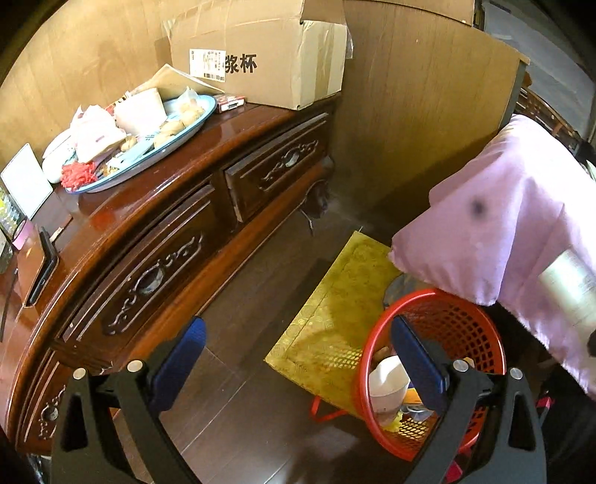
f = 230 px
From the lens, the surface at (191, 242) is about 32.5 centimetres away.
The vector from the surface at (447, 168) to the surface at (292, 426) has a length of 74.0 centimetres.
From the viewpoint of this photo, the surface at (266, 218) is 48.7 centimetres away.
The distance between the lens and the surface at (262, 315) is 58.5 centimetres.
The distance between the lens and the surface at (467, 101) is 31.5 centimetres.
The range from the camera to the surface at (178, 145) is 26.8 centimetres.
